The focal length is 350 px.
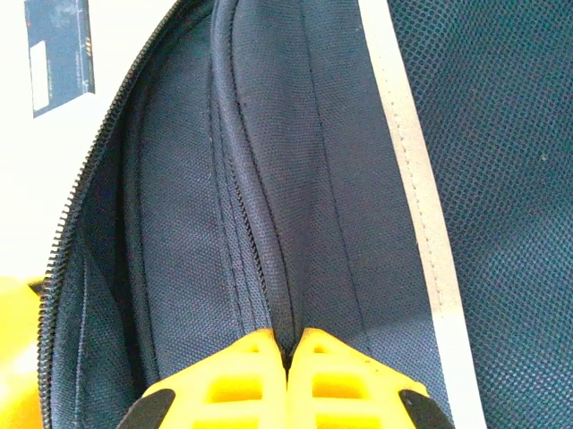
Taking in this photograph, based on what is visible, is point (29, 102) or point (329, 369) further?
point (29, 102)

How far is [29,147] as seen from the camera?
1.711 ft

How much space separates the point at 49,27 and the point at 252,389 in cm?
61.7

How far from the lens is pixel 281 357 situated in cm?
7.7

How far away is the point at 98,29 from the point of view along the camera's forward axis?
452mm

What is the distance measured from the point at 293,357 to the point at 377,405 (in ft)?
0.074

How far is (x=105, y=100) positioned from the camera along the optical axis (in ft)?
1.452

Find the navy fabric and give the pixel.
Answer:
(340, 178)

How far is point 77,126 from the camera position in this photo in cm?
46.7

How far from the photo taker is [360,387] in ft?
0.224

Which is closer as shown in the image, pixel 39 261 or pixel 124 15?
pixel 124 15

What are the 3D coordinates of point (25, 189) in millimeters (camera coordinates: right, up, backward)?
(-393, 44, -525)

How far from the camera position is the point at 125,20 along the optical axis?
427 millimetres

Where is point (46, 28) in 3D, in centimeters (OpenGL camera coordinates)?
(-34.4, 27.2, -49.8)

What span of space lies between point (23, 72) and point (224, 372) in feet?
2.156

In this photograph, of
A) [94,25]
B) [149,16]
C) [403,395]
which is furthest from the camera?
[94,25]

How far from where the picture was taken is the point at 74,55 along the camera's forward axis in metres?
0.467

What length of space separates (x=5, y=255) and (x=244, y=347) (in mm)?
635
